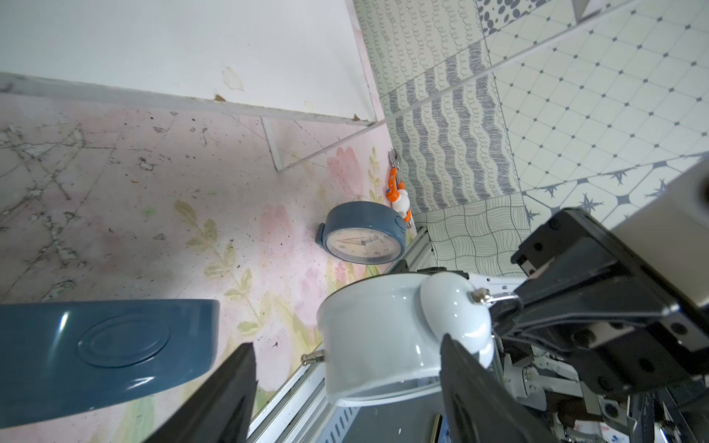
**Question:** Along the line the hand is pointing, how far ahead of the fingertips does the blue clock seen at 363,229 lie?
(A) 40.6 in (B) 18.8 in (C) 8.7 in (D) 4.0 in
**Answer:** C

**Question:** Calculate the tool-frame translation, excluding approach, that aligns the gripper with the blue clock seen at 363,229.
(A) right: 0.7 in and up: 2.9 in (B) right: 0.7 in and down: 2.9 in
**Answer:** B

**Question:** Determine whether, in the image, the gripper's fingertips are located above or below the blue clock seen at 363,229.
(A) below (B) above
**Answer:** A

